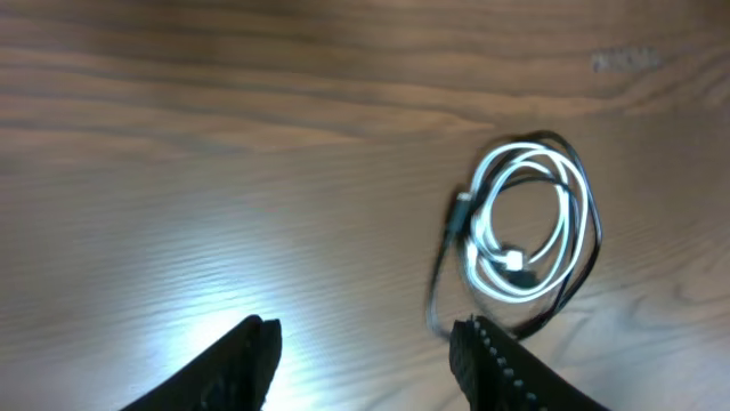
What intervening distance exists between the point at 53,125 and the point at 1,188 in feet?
0.120

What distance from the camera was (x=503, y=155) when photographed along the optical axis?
0.273 metres

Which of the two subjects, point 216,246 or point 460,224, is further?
point 460,224

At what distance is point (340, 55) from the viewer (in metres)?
0.216

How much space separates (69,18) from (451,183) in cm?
22.6

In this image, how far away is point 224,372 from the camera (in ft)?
0.225

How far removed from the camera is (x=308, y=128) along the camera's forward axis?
8.51 inches

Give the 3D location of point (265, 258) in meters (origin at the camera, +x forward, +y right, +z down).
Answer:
(0.219, -0.061, 0.031)

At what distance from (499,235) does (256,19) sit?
0.723 feet

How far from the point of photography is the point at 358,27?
0.217 meters

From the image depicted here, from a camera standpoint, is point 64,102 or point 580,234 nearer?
point 64,102

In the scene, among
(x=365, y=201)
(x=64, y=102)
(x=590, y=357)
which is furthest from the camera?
(x=590, y=357)

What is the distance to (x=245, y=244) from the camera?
21.4 cm

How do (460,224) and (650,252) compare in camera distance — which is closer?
(460,224)

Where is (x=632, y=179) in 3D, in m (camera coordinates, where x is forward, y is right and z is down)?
(0.333, 0.240, -0.024)

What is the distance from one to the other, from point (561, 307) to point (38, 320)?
362mm

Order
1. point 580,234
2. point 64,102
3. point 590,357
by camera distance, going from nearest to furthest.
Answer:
point 64,102, point 580,234, point 590,357

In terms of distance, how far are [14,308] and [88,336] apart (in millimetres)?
34

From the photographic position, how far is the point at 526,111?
27.5 centimetres

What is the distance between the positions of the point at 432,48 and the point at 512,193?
4.85 inches

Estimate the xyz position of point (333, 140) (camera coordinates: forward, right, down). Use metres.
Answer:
(0.223, -0.021, -0.039)

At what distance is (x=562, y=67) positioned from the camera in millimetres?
281

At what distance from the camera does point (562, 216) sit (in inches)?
12.08
